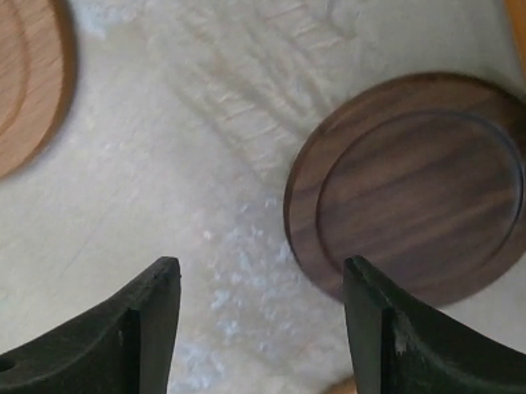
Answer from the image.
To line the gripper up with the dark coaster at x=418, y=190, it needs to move 51 mm right.
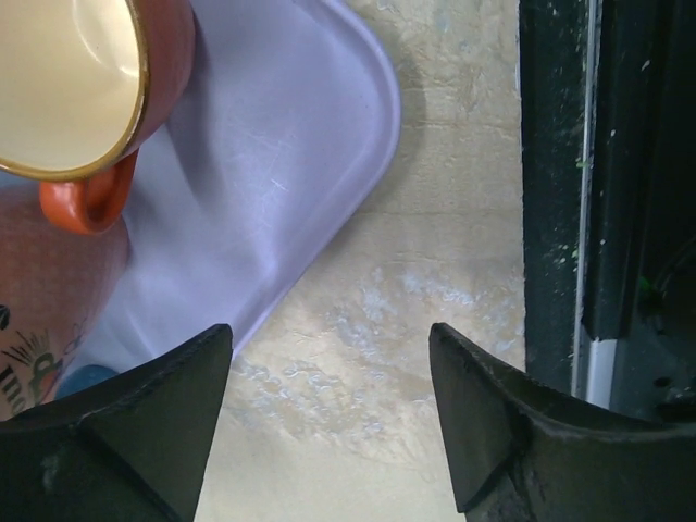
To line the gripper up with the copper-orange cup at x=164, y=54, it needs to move 34 mm left.
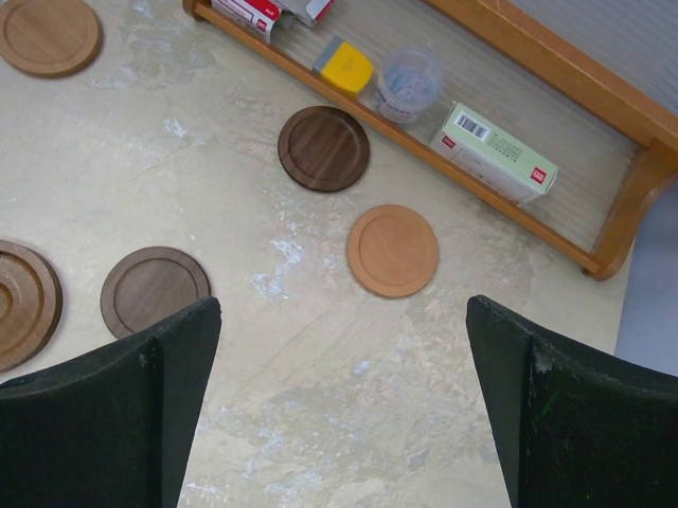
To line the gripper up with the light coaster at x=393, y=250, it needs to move 47 mm right.
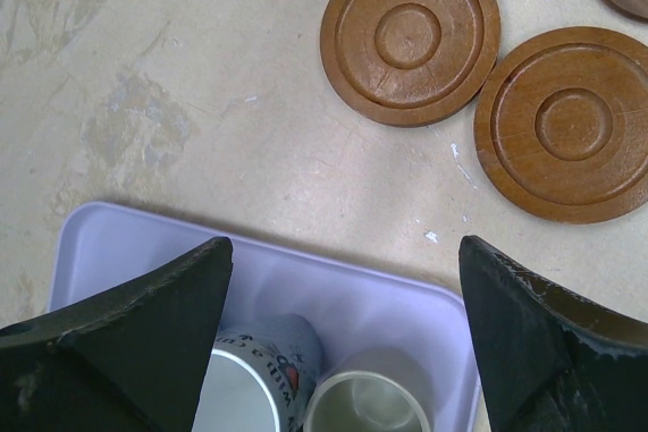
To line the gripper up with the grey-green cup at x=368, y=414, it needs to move 8 mm right.
